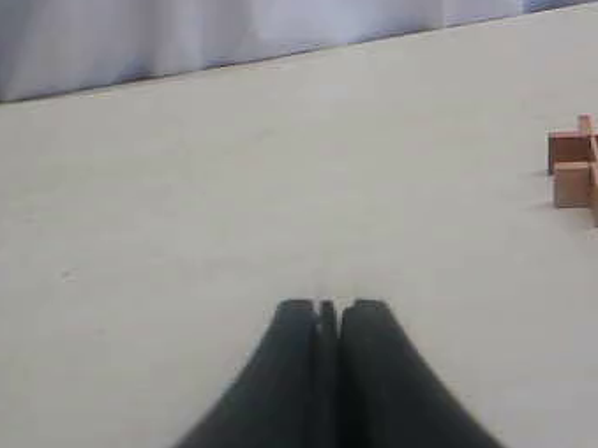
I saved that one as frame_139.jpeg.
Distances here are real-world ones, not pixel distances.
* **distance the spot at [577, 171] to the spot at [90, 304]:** 26.6 centimetres.
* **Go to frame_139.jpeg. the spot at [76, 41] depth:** 70.4 centimetres.
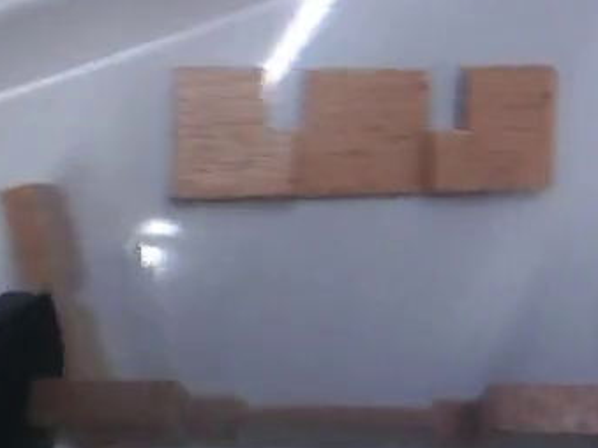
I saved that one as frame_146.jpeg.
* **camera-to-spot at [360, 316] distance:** 17.2 centimetres.
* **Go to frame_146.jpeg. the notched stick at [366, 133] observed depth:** 16.9 centimetres.
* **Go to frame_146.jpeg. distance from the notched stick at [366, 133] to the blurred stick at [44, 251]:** 6.3 centimetres.
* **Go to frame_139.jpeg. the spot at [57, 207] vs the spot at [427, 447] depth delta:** 47.4 centimetres.
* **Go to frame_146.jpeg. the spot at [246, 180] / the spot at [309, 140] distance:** 1.5 centimetres.
